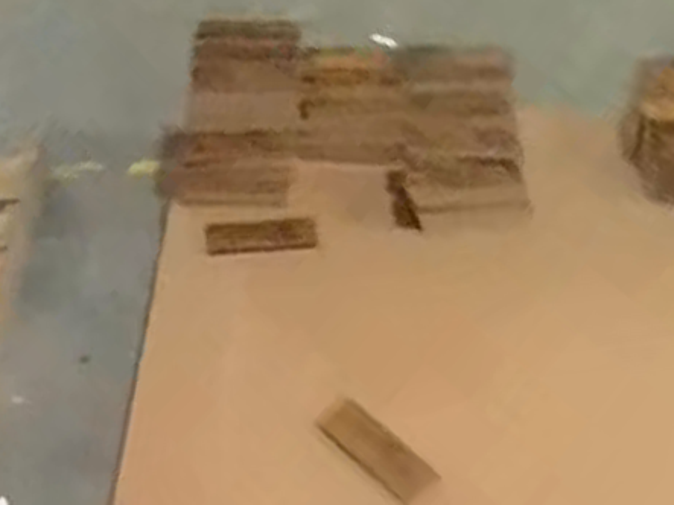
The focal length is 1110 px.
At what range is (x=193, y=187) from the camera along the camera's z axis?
1732 millimetres

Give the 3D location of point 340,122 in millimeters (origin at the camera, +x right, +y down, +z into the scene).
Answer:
(5, -213, 1808)

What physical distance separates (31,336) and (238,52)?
56.3 centimetres

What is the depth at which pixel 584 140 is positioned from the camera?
1.88m

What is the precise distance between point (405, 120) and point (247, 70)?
270mm

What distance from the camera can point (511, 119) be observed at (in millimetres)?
1798

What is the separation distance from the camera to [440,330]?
1.76 m

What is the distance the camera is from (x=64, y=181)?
6.528 feet

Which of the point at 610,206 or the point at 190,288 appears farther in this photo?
the point at 610,206

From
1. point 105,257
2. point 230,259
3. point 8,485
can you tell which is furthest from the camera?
point 105,257

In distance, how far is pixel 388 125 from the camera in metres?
1.80

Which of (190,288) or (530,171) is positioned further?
(530,171)

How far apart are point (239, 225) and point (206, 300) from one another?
145mm

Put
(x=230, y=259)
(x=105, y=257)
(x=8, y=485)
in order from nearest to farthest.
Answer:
(x=8, y=485) < (x=230, y=259) < (x=105, y=257)

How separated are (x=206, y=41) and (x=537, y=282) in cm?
67.2

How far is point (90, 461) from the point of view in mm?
1619

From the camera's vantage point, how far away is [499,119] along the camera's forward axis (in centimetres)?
179.5

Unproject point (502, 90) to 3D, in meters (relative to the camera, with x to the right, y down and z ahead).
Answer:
(0.268, -0.263, 1.806)

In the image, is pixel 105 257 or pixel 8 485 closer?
pixel 8 485

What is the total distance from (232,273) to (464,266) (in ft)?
1.20

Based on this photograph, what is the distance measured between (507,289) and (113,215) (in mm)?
715

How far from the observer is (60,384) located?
5.418 feet

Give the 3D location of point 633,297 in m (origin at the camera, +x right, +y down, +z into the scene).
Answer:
(0.472, 0.071, 1.801)
